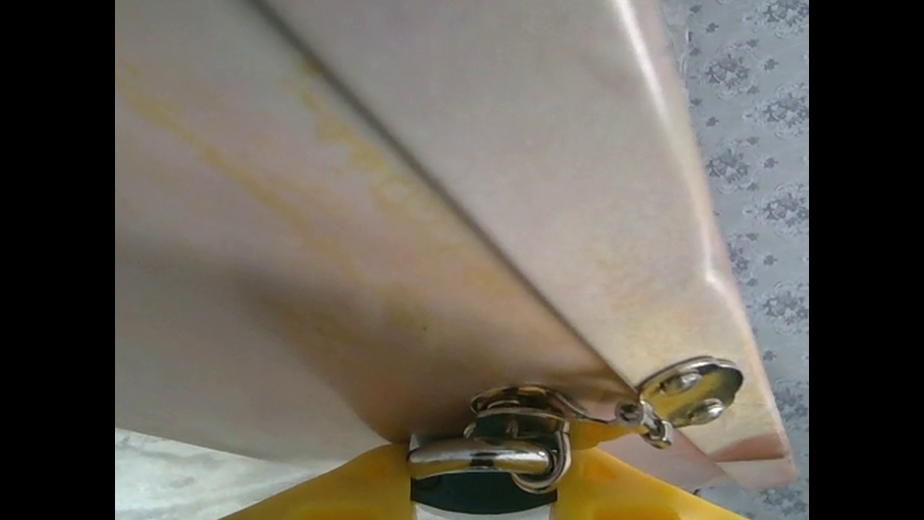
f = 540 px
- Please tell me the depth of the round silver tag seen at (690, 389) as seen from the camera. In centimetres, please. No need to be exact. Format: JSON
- {"answer_cm": 7}
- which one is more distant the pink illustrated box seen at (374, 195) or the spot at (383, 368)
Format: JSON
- {"answer": "spot at (383, 368)"}
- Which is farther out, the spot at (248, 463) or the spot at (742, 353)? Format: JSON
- {"answer": "spot at (248, 463)"}
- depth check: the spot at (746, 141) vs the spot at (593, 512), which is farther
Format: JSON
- {"answer": "spot at (746, 141)"}
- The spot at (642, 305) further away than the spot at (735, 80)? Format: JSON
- {"answer": false}
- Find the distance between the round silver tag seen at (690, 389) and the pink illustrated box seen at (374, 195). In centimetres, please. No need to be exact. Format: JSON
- {"answer_cm": 5}
